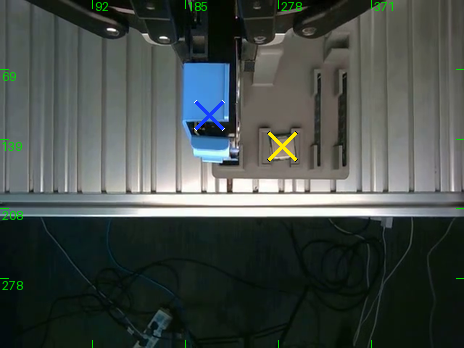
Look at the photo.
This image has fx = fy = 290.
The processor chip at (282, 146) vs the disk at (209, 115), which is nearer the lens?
disk
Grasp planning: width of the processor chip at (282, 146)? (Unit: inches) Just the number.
1.4
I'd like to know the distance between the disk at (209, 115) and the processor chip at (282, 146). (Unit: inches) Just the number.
12.6
